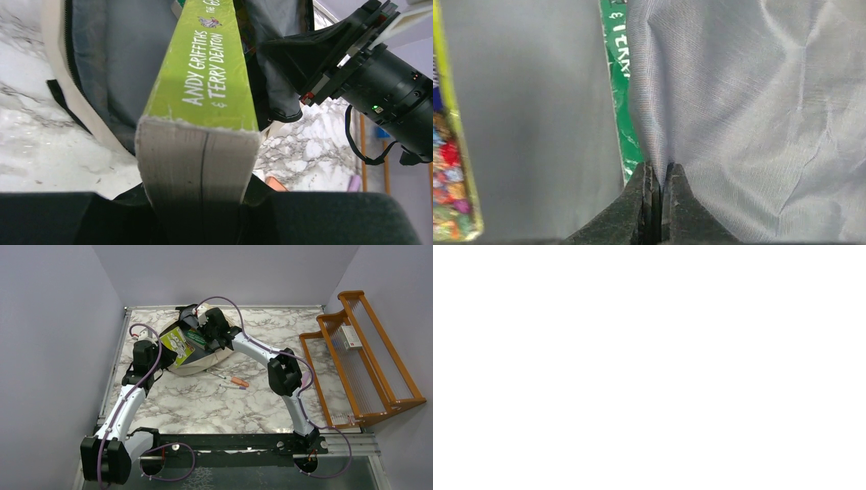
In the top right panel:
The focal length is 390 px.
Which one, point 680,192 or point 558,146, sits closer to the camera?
point 680,192

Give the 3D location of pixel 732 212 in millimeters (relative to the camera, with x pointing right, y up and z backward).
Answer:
(40, -43, -182)

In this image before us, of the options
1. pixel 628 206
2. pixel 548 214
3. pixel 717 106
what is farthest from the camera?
pixel 548 214

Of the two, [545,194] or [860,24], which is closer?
[860,24]

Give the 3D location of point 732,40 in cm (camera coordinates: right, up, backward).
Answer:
(3.8, 3.8, -17.7)

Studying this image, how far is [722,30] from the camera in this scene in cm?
17.5

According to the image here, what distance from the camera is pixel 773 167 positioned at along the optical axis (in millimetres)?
190

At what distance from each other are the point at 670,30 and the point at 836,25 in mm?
99

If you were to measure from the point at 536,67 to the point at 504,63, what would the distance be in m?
0.019

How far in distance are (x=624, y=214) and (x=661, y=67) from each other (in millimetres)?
79

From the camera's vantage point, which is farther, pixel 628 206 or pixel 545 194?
pixel 545 194

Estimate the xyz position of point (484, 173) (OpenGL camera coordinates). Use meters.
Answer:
(-0.097, -0.030, -0.236)

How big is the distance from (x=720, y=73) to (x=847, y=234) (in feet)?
0.390

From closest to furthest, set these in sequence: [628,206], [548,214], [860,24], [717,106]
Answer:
[628,206], [717,106], [860,24], [548,214]

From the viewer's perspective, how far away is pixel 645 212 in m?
0.098

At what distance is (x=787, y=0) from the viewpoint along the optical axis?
0.628 ft

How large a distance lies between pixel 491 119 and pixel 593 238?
0.183 m

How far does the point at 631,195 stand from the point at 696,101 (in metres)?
0.071

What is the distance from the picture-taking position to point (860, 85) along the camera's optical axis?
201mm

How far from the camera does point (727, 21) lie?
17.6cm

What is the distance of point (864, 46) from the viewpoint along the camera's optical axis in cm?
20.2

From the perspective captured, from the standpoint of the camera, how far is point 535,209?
0.234 meters

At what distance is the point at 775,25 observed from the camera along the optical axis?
0.616 ft
